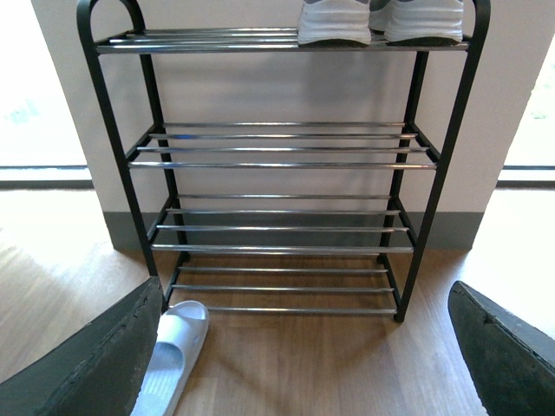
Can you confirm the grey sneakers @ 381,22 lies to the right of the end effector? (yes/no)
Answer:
yes
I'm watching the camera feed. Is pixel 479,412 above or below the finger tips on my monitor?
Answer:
below
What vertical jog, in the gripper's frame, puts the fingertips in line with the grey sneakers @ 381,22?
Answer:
0.060 m up
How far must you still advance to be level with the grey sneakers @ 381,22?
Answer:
0.422 m
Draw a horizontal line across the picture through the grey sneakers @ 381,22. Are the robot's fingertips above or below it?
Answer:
below
